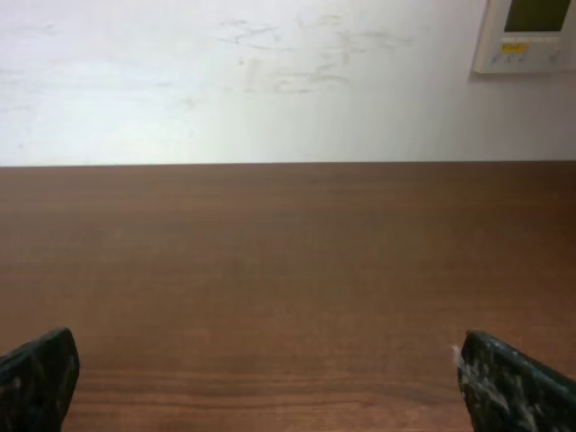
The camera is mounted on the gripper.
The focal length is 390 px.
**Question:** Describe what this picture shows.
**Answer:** A bare brown wooden surface sits against a scuffed white wall with part of a pale device at the top right, and two dark gripper fingers show at the lower corners.

**Question:** Say how much deeper the wall-mounted control panel at (555, 34) sits than the spot at pixel (192, 346).
**Answer:** 25.6 cm

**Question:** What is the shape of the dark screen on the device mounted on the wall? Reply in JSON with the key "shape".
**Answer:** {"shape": "rectangular"}

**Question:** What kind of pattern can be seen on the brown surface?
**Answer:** Wood grain

**Question:** Tell me the distance between the wall-mounted control panel at (555, 34) and the spot at pixel (508, 239).
**Answer:** 32.8 cm

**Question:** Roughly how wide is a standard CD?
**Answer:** A standard CD is about 12 centimetres across.

**Question:** Now find how far the spot at pixel (192, 346) is from the spot at pixel (31, 175).
**Answer:** 44.2 cm

